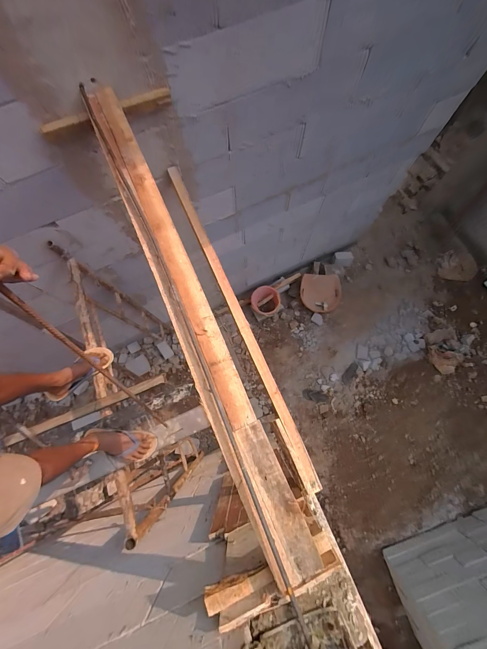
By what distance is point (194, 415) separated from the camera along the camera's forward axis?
3.566ft

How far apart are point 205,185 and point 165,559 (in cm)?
158.1

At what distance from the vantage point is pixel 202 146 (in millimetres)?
1155

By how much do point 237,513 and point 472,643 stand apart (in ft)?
6.613

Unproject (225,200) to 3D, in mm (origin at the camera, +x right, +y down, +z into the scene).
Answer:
(-98, -697, 1485)

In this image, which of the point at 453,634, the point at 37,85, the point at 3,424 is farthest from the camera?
the point at 453,634

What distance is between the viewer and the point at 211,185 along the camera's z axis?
138.0 cm

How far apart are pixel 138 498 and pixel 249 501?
2309mm

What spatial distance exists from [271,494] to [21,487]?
51.0cm

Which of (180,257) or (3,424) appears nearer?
(180,257)

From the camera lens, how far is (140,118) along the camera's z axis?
959 mm

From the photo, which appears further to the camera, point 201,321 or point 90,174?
point 90,174

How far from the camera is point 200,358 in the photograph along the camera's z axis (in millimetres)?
584

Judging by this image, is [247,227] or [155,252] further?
[247,227]

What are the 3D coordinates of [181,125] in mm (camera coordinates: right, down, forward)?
(-243, -783, 1041)

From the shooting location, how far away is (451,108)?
156.2 cm

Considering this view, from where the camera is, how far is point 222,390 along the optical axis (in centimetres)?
56.5

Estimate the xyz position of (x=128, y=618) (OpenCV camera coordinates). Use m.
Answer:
(-0.274, 0.701, 0.630)

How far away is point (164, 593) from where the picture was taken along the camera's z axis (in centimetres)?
68.1

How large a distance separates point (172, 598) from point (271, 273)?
2.577m

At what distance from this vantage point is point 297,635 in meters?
0.464

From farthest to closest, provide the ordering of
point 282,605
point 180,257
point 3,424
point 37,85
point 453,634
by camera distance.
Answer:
1. point 453,634
2. point 3,424
3. point 37,85
4. point 180,257
5. point 282,605

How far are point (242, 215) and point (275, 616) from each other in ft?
6.043
